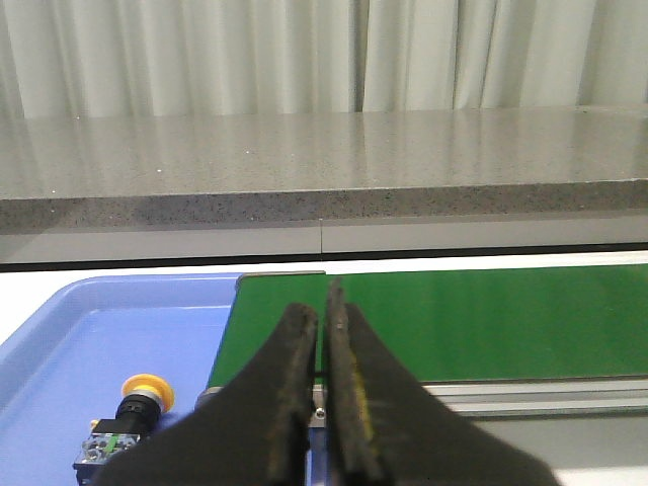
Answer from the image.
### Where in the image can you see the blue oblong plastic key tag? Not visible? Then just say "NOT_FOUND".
NOT_FOUND

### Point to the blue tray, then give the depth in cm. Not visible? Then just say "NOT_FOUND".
(61, 335), 47 centimeters

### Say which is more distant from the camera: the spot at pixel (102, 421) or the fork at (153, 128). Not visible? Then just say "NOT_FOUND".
NOT_FOUND

